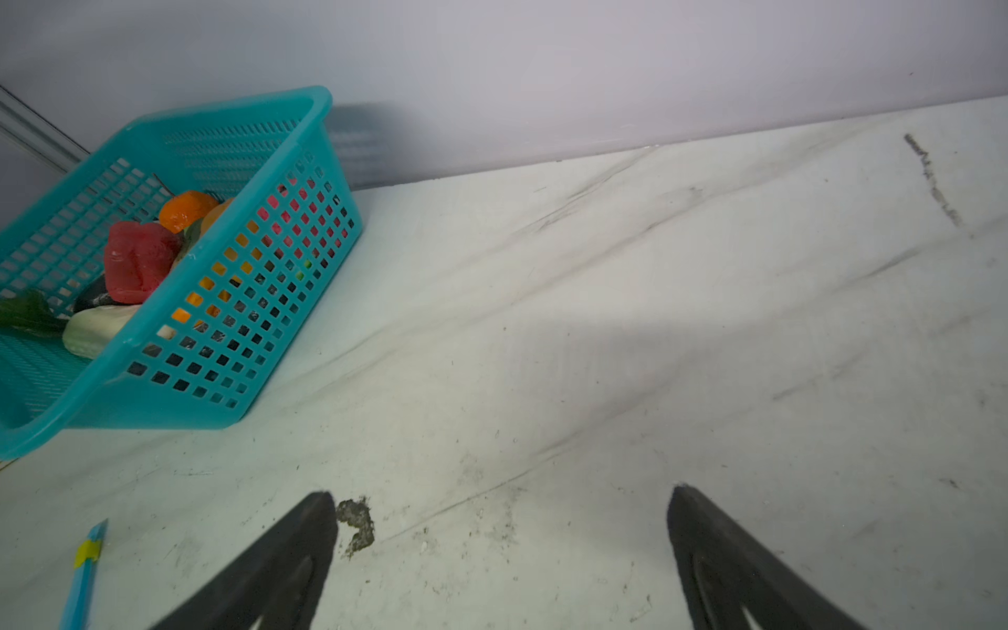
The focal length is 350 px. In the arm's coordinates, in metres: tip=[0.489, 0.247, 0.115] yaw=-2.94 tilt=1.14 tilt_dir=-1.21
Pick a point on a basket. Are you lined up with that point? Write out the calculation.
Basket: pixel (184, 368)
Spot straight below the gripper: (559, 540)
Error right in the image ≈ -0.206 m
Error up in the image ≈ 0.085 m
Image right, in the arm's axes = (cos(yaw), sin(yaw)) = (cos(-2.94), sin(-2.94)) = (-0.980, -0.200)
Image up, in the arm's axes = (-sin(yaw), cos(yaw)) = (0.200, -0.980)
Move = error right × image right + error up × image up = -0.206 × (-0.980, -0.200) + 0.085 × (0.200, -0.980) = (0.219, -0.042) m
Target = tip + move = (0.489, 0.247) + (0.219, -0.042) = (0.708, 0.205) m
Length of the move = √(0.219² + (-0.042)²) = 0.223 m
Lined up (within 0.02 m)? 0.223 ≥ 0.02, so no
